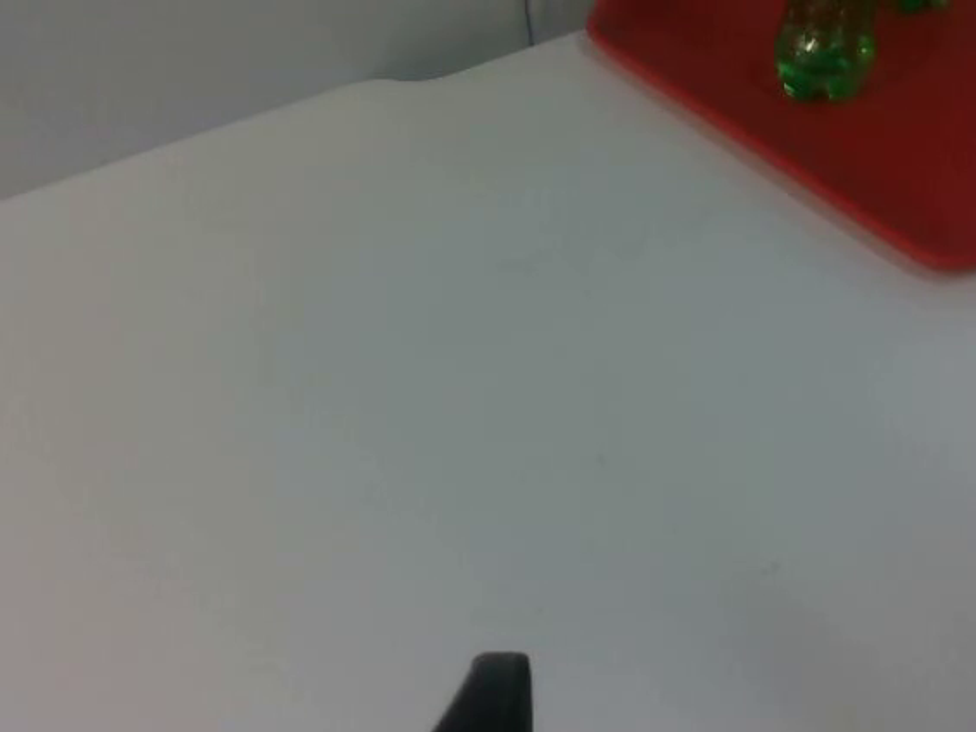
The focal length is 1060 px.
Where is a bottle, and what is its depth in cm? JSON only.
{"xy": [826, 35], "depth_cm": 64.3}
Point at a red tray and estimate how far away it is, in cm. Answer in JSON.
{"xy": [964, 154], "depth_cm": 62.9}
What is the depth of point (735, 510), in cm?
47.9
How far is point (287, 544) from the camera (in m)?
0.49
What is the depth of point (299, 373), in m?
0.56
